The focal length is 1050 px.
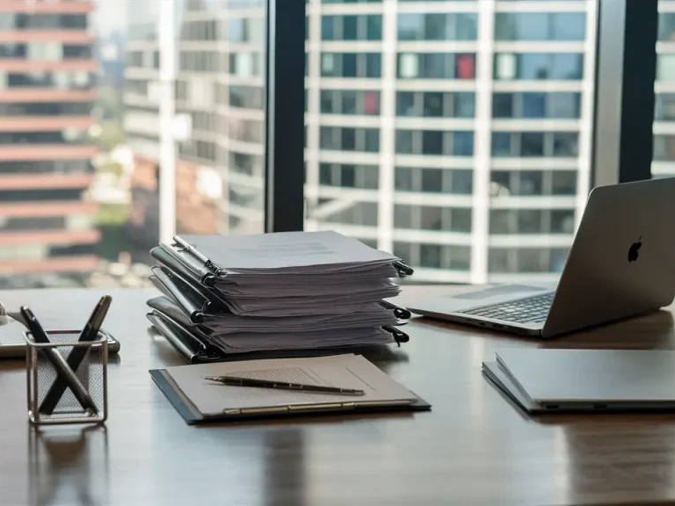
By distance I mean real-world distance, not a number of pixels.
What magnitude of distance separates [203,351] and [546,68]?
176 cm

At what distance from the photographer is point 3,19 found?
2.42 metres

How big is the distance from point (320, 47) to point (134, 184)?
583 millimetres

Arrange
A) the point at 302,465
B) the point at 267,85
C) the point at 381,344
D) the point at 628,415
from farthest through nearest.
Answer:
the point at 267,85
the point at 381,344
the point at 628,415
the point at 302,465

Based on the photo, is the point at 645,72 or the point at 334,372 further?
the point at 645,72

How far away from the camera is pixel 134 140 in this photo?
2.51m

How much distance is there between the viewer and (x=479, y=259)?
2.85 metres

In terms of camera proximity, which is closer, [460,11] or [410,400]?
[410,400]

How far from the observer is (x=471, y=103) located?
2777 mm

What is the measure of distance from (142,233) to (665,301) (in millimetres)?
1274

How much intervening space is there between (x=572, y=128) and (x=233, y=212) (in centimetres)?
96

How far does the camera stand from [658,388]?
3.90 ft

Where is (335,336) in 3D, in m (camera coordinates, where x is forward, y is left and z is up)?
(1.39, 0.00, -0.11)

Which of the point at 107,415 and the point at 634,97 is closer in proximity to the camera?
the point at 107,415

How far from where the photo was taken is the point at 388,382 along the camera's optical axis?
121 centimetres

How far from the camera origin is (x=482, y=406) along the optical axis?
1.16 m

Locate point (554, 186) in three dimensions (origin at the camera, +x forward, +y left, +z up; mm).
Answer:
(2837, -579, 177)

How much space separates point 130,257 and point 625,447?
1.69m

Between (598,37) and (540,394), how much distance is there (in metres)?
1.47

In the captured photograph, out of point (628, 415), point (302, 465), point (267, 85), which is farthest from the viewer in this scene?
point (267, 85)

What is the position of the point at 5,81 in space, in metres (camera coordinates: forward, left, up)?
(2.43, 0.77, 0.40)

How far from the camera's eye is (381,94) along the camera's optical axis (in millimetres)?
2720

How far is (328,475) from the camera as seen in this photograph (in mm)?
927
